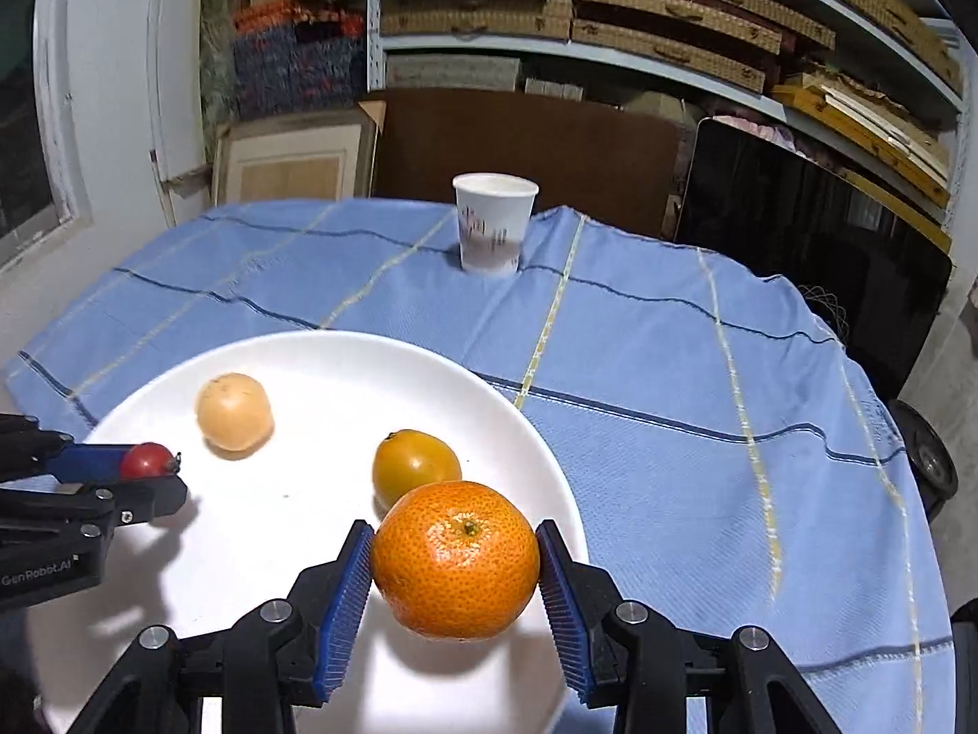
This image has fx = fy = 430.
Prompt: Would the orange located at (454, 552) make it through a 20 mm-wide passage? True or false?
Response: False

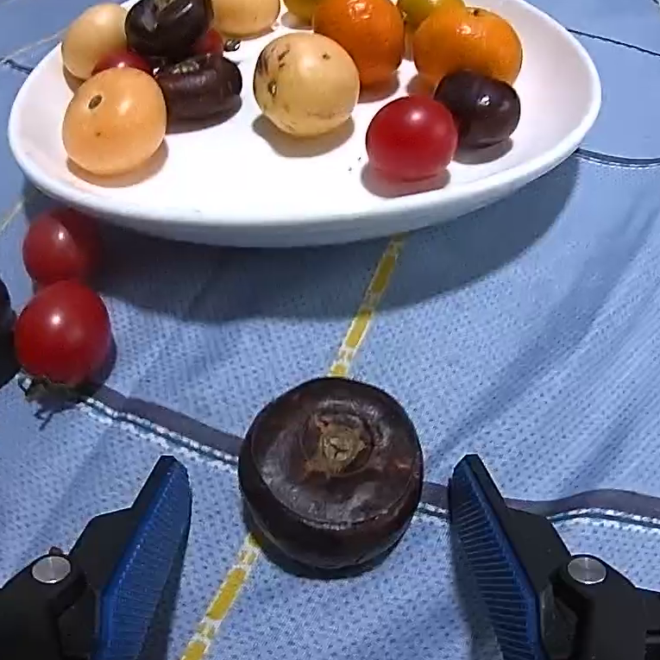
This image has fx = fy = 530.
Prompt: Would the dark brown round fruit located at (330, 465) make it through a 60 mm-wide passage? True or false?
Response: True

